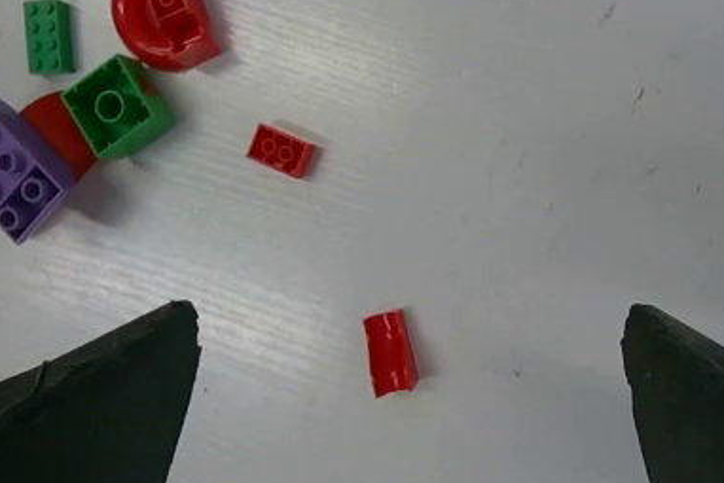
right or left: to end up in the horizontal centre of the frame, which way does the green square brick @ (118, 108) move?
A. right
B. left
Answer:
A.
After the gripper moves 3 inches in its pointing direction, are the fingertips short of the point level with the green square brick @ (118, 108)?
A. Yes
B. No
Answer:
A.
